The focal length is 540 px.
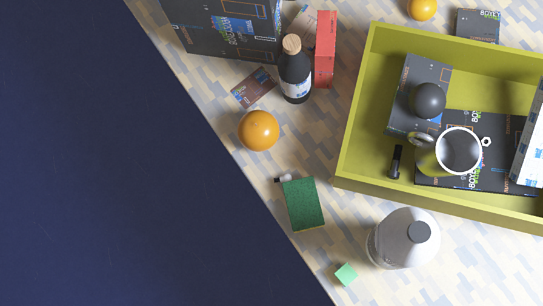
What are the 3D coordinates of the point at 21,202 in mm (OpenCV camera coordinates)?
(-880, 174, 1913)

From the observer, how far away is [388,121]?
100.8cm

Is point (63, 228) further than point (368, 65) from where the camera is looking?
Yes

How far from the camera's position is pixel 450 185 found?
1.02 m

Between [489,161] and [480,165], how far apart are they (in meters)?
0.02

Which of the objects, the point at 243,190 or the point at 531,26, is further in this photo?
the point at 243,190

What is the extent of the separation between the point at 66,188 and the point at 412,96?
137.3 centimetres

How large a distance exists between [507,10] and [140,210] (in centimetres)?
130.1

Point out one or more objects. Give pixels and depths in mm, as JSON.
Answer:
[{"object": "box", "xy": [325, 48], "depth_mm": 950}, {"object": "mug", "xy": [451, 151], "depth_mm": 992}]

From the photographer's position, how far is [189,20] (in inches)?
38.98

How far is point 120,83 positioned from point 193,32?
40.63 inches

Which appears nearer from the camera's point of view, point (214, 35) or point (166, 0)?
point (166, 0)

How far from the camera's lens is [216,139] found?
75.24 inches

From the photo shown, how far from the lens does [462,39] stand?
0.98 metres

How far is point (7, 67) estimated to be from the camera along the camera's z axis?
2038mm

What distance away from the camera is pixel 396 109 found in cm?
101.2

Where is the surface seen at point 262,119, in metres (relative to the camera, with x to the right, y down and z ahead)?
(-0.018, -0.062, 1.025)

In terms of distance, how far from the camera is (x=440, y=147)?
3.250 feet
